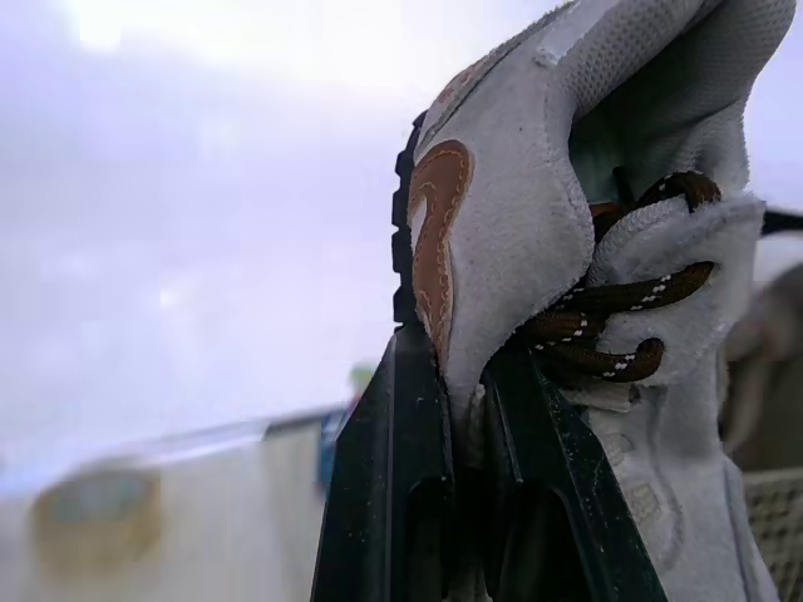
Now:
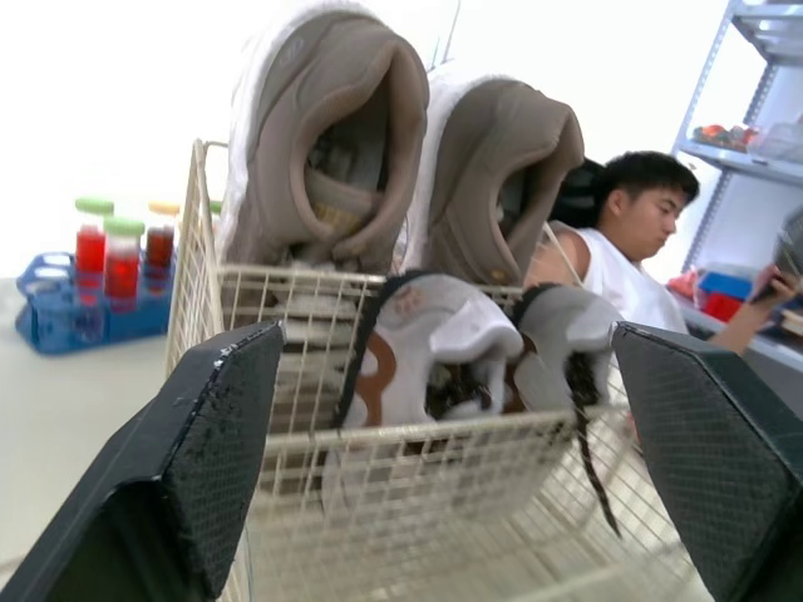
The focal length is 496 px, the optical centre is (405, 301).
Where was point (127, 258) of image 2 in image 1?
hidden
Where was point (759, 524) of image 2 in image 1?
on the gripper
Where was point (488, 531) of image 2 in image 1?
out of view
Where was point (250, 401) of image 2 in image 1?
on the gripper
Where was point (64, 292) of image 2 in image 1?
hidden
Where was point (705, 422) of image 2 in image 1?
on the gripper
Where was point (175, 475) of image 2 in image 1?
on the gripper
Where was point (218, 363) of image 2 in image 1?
on the gripper
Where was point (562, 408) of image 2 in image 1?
out of view
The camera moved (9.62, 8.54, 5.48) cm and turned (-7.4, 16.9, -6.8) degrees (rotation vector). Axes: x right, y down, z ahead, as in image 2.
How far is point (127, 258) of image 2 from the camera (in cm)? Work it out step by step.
Match in image 1: hidden, so can't triangulate
Depth by eye ≈ 45.7 cm
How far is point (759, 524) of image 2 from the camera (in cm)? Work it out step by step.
Match in image 1: it moves with the camera, so can't triangulate
Depth by eye ≈ 6.1 cm
